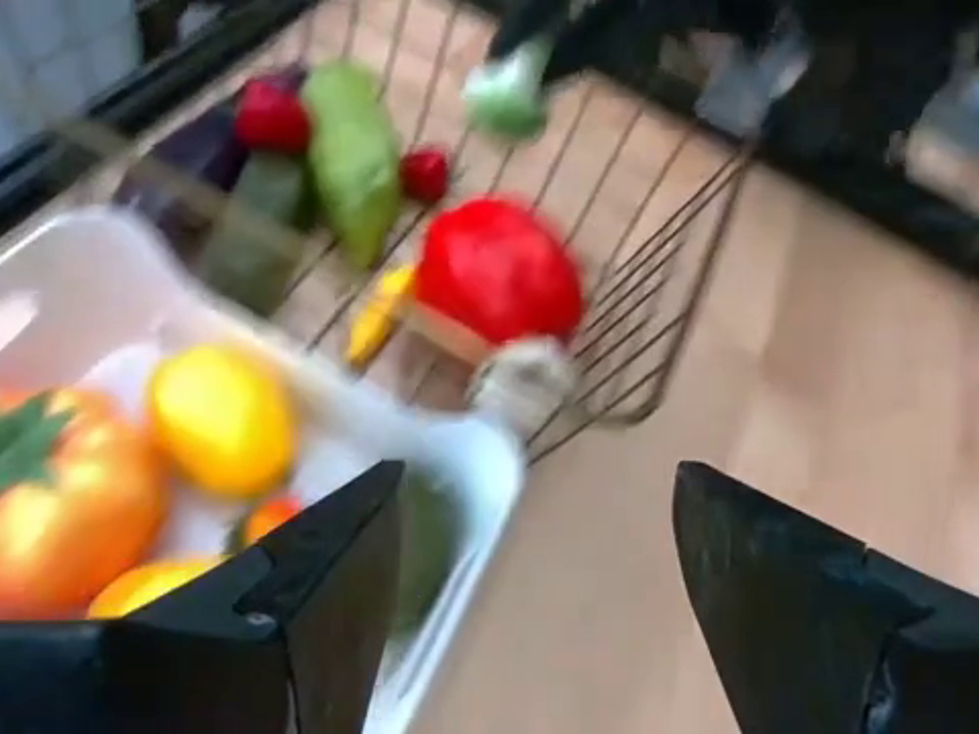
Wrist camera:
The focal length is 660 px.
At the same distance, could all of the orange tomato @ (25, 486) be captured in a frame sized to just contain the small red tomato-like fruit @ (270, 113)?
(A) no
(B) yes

(A) no

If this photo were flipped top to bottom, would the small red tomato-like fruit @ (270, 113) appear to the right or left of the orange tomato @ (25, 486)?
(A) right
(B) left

(A) right

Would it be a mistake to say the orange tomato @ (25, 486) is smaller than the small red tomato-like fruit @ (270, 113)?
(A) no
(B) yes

(B) yes

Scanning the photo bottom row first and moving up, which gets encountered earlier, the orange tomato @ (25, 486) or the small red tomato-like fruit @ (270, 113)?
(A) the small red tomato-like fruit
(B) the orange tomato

(B) the orange tomato

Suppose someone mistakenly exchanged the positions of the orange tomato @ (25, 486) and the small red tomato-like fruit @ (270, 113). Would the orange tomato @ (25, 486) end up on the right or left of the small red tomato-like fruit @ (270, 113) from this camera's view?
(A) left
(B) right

(B) right

